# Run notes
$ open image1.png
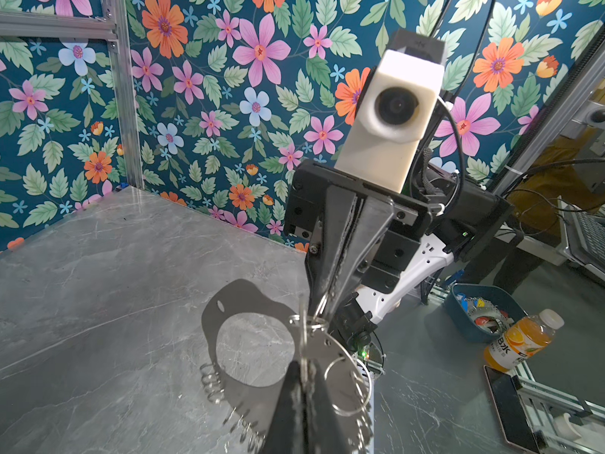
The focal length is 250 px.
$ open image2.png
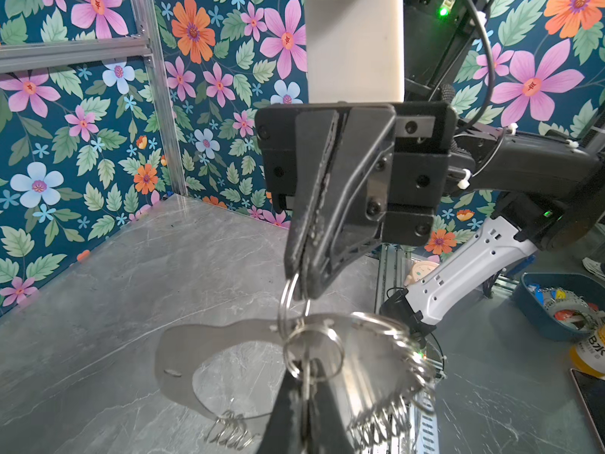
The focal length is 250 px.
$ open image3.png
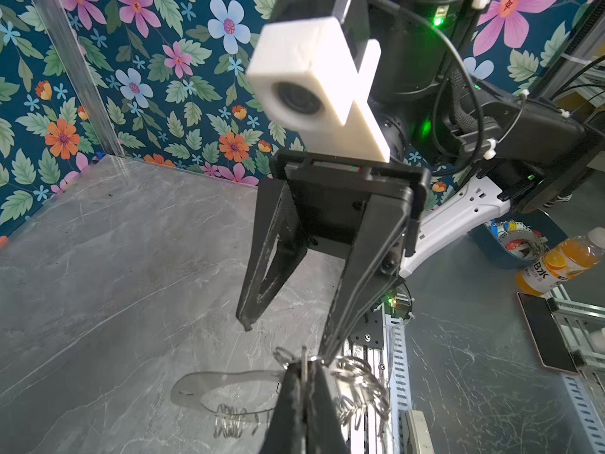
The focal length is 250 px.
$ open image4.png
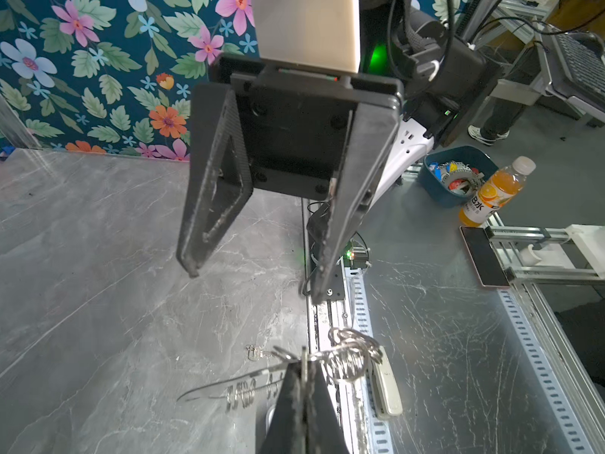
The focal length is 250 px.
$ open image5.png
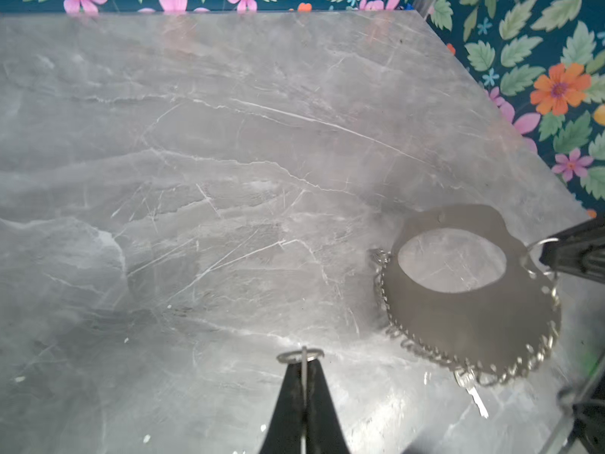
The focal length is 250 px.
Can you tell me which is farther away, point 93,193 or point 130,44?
Point 130,44.
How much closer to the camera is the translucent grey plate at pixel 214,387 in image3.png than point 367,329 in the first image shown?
74 millimeters.
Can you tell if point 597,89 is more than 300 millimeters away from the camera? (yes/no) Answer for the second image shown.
Yes.
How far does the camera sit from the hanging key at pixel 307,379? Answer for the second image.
~80 millimeters.
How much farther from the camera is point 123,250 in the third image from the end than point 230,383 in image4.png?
128 millimeters.
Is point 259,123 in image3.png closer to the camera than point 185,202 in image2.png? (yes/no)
Yes.
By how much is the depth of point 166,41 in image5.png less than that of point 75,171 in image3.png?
309 millimeters.
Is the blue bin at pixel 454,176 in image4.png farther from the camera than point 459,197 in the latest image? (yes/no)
Yes.
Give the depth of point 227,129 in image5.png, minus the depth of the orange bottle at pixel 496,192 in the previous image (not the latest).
-265 millimeters.
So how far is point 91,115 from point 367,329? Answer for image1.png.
~838 millimeters.
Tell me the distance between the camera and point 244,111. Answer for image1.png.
~690 millimeters.
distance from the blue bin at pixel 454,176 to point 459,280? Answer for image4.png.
~312 millimeters.
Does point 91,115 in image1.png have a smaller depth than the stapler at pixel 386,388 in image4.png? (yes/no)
No.
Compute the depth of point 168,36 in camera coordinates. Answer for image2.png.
~653 millimeters.
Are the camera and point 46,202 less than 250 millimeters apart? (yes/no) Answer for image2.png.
No.
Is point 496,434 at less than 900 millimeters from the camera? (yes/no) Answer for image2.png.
Yes.
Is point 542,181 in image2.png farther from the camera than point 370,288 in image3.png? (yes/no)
Yes.
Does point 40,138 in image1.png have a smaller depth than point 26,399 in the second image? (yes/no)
No.
